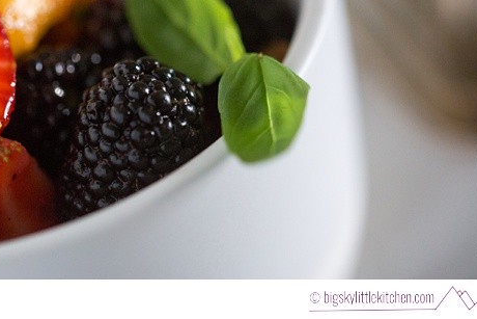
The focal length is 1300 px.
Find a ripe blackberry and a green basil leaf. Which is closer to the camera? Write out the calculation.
Ripe blackberry: at (130, 134), depth: about 19.9 cm
Green basil leaf: at (180, 21), depth: about 22.8 cm
Comparison: 19.9 < 22.8
Closer to the camera: ripe blackberry
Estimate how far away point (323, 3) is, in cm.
22.3
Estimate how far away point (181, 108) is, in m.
0.20
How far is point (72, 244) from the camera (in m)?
0.19
